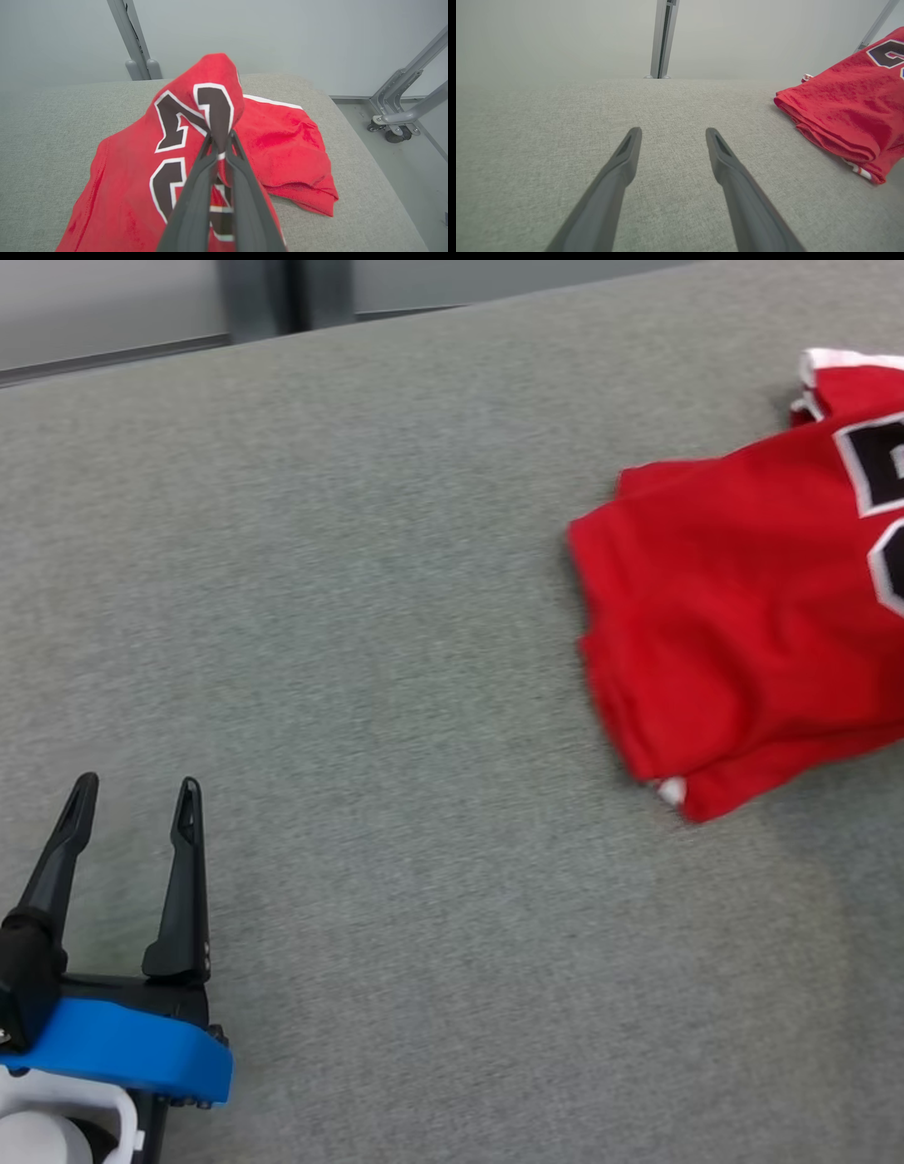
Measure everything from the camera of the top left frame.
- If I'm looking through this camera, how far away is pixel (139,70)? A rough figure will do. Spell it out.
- sixty centimetres
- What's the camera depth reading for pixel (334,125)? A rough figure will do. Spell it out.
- twenty-seven centimetres
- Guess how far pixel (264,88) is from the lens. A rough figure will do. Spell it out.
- thirty-three centimetres
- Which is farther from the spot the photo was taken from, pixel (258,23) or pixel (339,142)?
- pixel (258,23)
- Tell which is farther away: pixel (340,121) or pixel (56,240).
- pixel (340,121)
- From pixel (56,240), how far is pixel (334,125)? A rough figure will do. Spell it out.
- thirty-nine centimetres
